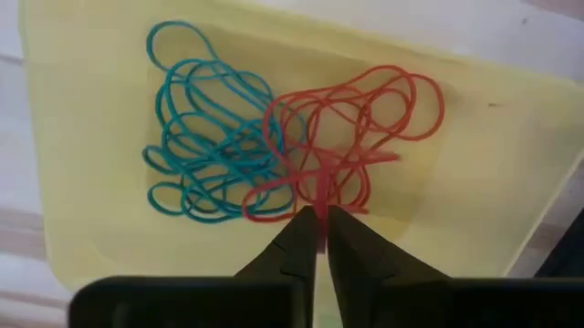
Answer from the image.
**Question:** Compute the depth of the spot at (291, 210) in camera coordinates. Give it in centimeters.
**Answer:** 18.4 centimeters

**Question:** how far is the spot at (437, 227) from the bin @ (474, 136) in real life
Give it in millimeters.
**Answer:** 63 millimeters

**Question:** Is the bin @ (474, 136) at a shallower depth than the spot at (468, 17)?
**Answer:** no

